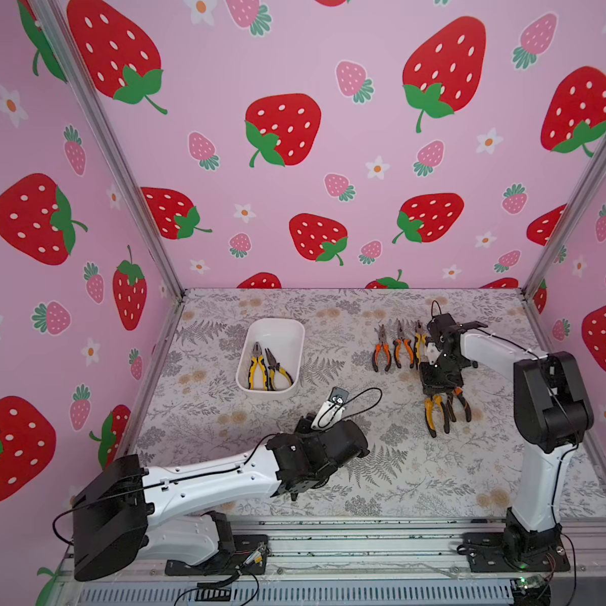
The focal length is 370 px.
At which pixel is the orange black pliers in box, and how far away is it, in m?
(397, 343), 1.088 m
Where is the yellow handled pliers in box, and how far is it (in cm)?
(419, 336), 109.6 cm
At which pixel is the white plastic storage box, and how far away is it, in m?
(285, 336), 1.096 m
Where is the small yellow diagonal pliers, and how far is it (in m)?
(274, 366), 1.034 m
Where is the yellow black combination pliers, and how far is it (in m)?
(257, 356), 1.050 m
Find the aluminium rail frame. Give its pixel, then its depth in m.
(313, 559), 0.757 m
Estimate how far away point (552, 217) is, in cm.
105.7
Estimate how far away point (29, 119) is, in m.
0.67
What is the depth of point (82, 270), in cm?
80.9
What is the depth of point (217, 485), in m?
0.48
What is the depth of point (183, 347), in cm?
109.1
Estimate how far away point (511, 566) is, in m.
0.73
